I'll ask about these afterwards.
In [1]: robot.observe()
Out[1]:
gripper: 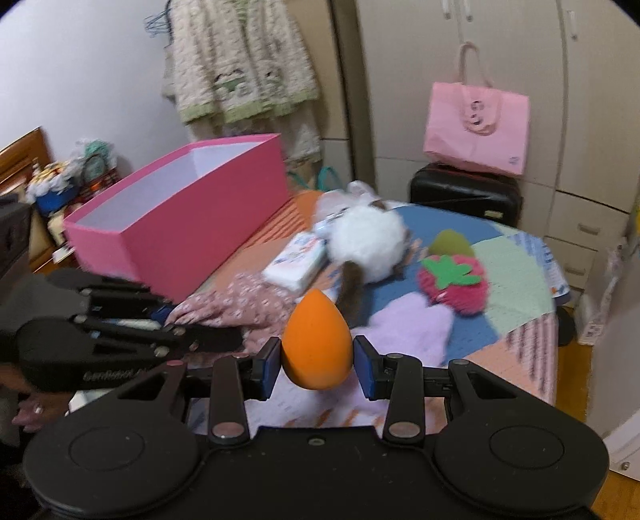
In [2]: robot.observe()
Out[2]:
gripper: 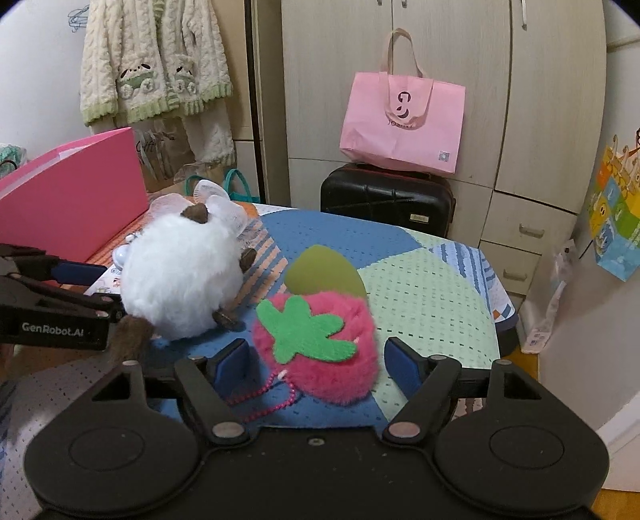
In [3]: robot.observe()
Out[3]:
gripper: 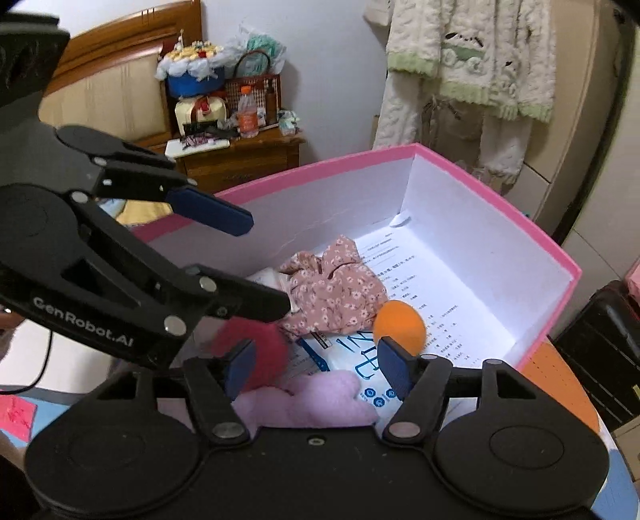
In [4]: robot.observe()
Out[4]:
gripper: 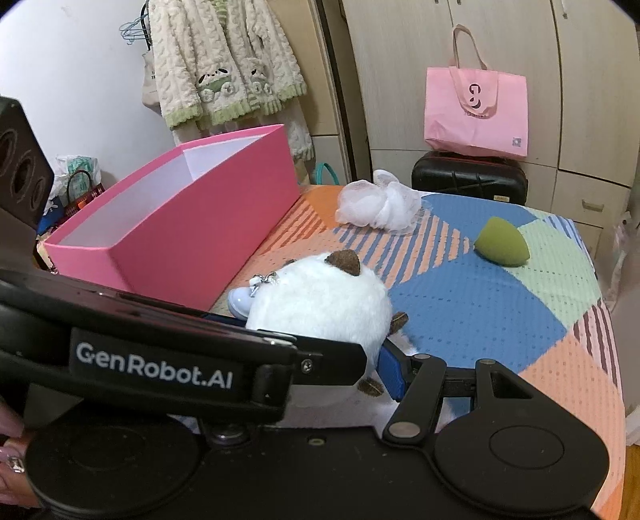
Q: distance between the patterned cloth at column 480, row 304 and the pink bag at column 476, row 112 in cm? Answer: approximately 73.6 centimetres
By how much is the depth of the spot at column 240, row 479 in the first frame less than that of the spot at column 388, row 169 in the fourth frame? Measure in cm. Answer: 99.4 centimetres
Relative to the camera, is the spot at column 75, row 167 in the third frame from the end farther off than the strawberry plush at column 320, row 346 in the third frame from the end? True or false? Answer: true
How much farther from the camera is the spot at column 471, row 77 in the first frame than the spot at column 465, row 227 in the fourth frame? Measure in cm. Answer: 39.3 centimetres
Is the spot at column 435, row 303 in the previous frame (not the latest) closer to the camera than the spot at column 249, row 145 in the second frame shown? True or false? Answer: true
